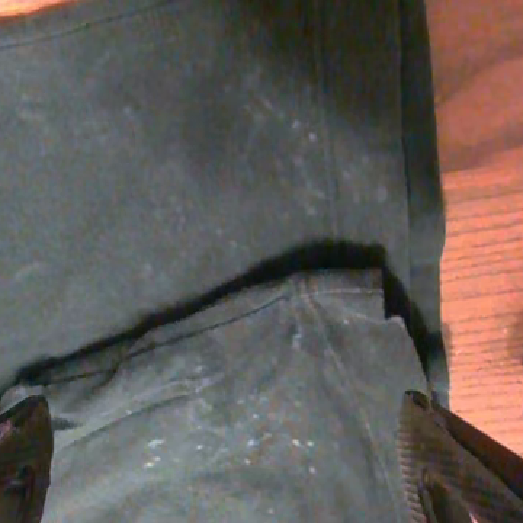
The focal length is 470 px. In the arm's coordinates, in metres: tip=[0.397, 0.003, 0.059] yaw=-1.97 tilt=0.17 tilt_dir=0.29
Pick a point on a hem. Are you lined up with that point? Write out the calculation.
Hem: at (417, 218)
Where the gripper would land: (244, 303)
Error right in the picture ≈ 0.053 m
Error up in the picture ≈ 0.030 m
Picture right, in the arm's axes = (cos(yaw), sin(yaw)) = (cos(-1.97), sin(-1.97)) = (-0.389, -0.921)
Picture up, in the arm's axes = (-sin(yaw), cos(yaw)) = (0.921, -0.389)
Move = error right × picture right + error up × picture up = 0.053 × (-0.389, -0.921) + 0.030 × (0.921, -0.389) = (0.007, -0.060) m
New position = tip + move = (0.397, 0.003) + (0.007, -0.060) = (0.404, -0.057) m
Length of the move = √(0.007² + (-0.060)²) = 0.060 m
Lined up (within 0.02 m)? 0.060 ≥ 0.02, so no
